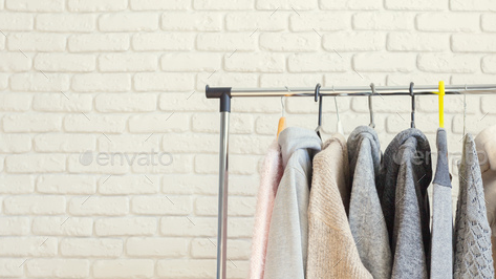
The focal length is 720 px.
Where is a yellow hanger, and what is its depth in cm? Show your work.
Pixel: (441, 102)
Edges: (441, 81), (441, 128)
Span in pixels = 128 - 81 = 47 px
Real span: about 7.3 cm
Distance = focal length * real span / span in pixels = 720 * 7.3 / 47 = 111.8 cm
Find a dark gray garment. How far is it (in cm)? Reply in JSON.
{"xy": [407, 274], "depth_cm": 98.6}
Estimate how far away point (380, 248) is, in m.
1.016
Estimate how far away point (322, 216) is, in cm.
102.2
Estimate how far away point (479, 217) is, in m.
1.011
